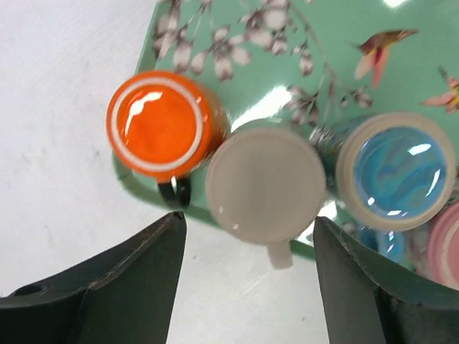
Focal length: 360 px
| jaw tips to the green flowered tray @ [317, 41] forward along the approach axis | 240 millimetres |
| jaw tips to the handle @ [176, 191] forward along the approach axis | 128 millimetres |
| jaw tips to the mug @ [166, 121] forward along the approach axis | 125 millimetres |
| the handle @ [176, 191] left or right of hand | Left |
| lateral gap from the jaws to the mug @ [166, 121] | 67 millimetres to the left |
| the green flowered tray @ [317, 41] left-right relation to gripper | Right |
